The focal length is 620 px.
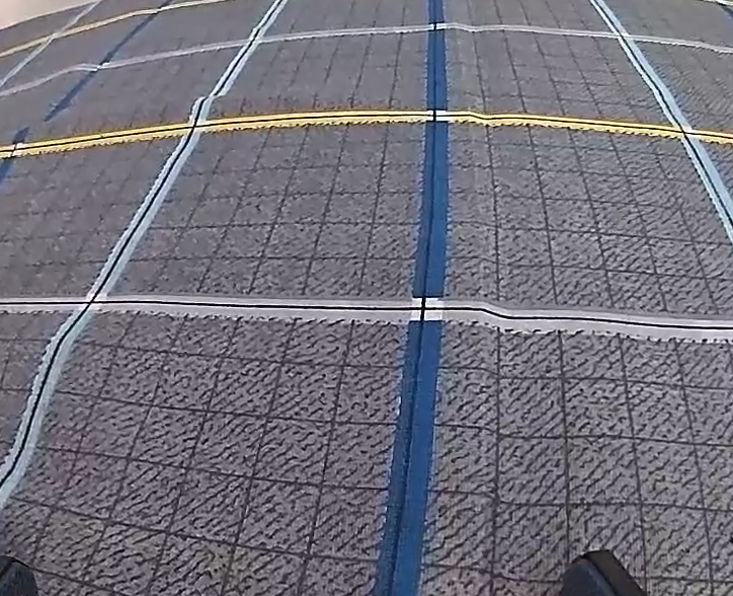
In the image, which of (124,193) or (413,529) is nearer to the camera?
(413,529)

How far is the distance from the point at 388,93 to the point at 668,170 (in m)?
0.122

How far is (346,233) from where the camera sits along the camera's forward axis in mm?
196

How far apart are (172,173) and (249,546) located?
0.535 feet

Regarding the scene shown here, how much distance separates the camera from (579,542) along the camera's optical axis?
0.382 ft

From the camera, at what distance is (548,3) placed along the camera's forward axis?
13.69 inches

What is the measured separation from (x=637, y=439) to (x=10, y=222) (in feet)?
0.804

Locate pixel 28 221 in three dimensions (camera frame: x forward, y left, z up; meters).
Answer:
(0.232, 0.139, 0.036)

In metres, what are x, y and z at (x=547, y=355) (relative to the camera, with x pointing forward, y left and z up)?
(0.153, -0.046, -0.014)

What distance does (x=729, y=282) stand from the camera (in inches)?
6.53

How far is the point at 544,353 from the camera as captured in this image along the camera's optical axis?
0.505ft

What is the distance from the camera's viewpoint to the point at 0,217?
239mm

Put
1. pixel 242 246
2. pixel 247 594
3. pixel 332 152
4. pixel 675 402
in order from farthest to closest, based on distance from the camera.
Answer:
pixel 332 152 → pixel 242 246 → pixel 675 402 → pixel 247 594

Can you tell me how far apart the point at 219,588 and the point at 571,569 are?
0.071m

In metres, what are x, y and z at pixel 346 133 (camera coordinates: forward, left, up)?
(0.242, 0.007, 0.066)

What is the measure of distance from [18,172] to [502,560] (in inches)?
10.73

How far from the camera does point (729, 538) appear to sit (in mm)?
111

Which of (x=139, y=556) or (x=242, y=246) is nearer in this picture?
(x=139, y=556)

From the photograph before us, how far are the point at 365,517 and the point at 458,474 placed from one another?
22 millimetres

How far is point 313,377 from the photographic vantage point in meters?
0.155

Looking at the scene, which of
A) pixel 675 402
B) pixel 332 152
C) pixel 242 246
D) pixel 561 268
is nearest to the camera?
pixel 675 402

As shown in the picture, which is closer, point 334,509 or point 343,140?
point 334,509

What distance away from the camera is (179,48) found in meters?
0.352
